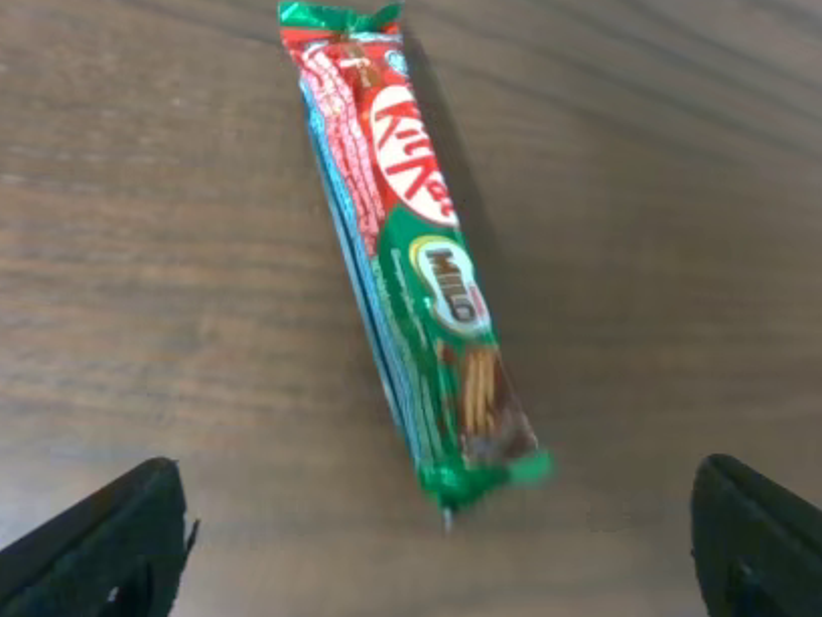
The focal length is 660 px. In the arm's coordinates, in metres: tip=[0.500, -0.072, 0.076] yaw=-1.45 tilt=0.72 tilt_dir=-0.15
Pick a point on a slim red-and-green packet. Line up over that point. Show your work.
Slim red-and-green packet: at (452, 400)
Going straight down, the gripper lands at: (359, 480)
Gap right in the picture ≈ 0.020 m
Gap up in the picture ≈ 0.020 m
Picture right, in the arm's axes = (cos(yaw), sin(yaw)) = (cos(-1.45), sin(-1.45)) = (0.121, -0.993)
Picture up, in the arm's axes = (-sin(yaw), cos(yaw)) = (0.993, 0.121)
Move = gap right · picture right + gap up · picture up = 0.020 · (0.121, -0.993) + 0.020 · (0.993, 0.121) = (0.022, -0.017) m
Goal = tip + move = (0.500, -0.072) + (0.022, -0.017) = (0.522, -0.089) m
Length of the move = √(0.022² + (-0.017)²) = 0.028 m
Lined up to begin with (within 0.02 m)? 0.028 ≥ 0.02, so no
